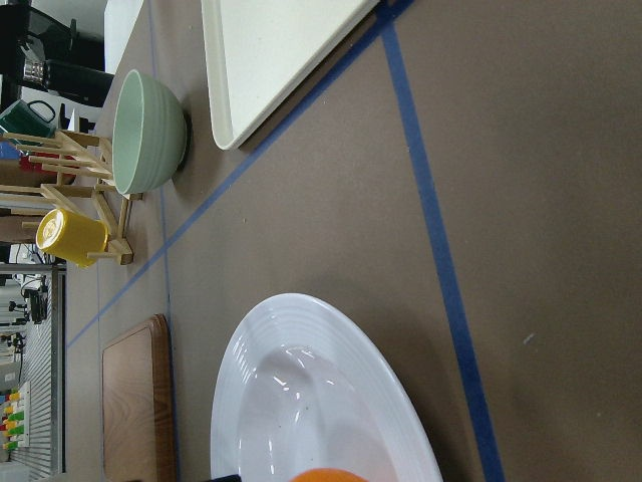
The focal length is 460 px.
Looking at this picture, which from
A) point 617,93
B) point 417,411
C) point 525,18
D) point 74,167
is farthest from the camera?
point 74,167

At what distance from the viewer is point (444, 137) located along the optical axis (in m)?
0.220

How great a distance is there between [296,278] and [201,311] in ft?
0.579

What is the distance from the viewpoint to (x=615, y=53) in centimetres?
16.1

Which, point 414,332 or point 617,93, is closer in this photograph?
point 617,93

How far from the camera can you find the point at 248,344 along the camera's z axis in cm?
30.2

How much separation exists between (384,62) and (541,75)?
0.315ft

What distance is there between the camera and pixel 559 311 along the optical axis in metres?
0.172

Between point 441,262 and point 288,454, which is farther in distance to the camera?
point 288,454

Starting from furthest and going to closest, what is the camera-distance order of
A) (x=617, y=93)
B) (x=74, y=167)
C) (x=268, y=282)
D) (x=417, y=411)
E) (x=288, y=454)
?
(x=74, y=167)
(x=268, y=282)
(x=288, y=454)
(x=417, y=411)
(x=617, y=93)

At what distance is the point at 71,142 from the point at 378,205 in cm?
69.9

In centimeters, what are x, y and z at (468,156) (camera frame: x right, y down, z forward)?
(6.7, -3.7, 20.9)

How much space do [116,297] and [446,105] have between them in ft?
2.213

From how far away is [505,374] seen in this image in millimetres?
189

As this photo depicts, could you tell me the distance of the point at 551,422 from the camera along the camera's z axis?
0.566 ft

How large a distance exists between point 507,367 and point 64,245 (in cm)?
63.8

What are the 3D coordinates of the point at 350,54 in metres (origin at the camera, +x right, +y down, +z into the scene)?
(0.018, -0.112, 0.282)

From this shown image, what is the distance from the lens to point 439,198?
221 mm

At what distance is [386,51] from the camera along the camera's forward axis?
10.08 inches

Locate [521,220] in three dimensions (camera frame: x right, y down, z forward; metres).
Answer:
(0.081, -0.008, 0.187)

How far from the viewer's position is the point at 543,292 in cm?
17.8

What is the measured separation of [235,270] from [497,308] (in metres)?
0.253

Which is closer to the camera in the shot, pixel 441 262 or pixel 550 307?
pixel 550 307
